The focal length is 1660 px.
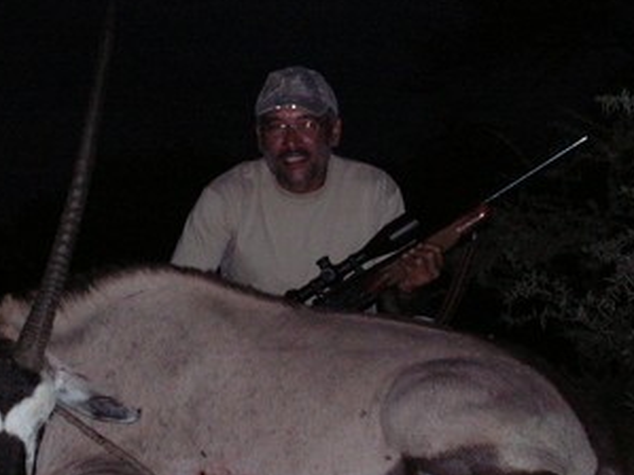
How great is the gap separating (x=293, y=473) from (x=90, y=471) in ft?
2.15

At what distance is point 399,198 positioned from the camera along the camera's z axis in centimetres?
667

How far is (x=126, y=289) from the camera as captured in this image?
5.45 meters

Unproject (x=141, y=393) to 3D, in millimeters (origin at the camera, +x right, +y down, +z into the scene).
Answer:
(-562, 498, 5265)

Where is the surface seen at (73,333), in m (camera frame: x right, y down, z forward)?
(-0.79, 0.31, 5.34)

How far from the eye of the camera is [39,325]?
16.0 ft

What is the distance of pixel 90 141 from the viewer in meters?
5.04

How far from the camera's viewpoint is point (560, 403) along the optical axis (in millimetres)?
5148

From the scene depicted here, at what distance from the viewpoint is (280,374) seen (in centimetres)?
517

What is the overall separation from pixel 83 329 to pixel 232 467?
2.30 ft

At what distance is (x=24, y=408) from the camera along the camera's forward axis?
4.63 m

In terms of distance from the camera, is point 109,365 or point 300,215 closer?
point 109,365

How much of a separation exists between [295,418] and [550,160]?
6.38ft

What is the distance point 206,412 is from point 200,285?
19.0 inches

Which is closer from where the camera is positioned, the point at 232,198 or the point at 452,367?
the point at 452,367

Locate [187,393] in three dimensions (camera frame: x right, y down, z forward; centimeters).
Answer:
(-41, 49, 523)

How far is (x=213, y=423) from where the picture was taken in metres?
5.15

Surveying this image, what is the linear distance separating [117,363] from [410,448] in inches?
39.8

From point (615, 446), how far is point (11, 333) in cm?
191

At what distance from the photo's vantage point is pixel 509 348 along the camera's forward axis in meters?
5.33

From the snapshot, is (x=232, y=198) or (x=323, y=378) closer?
(x=323, y=378)
